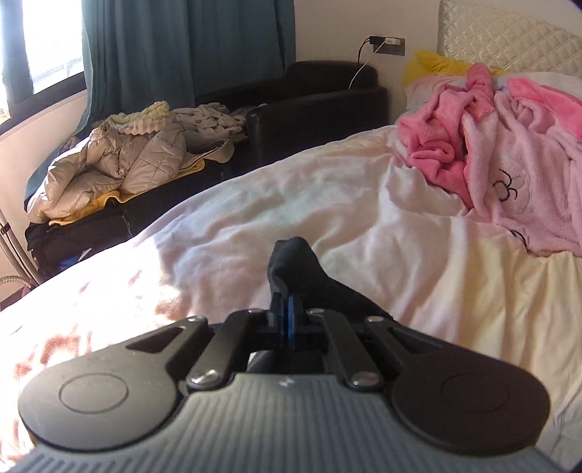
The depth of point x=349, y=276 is 23.9 centimetres.
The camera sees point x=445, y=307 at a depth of 20.2 centimetres.
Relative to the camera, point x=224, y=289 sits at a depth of 23.1 centimetres.
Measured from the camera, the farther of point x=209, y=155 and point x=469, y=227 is point x=209, y=155.
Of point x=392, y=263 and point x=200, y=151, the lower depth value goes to point x=392, y=263.
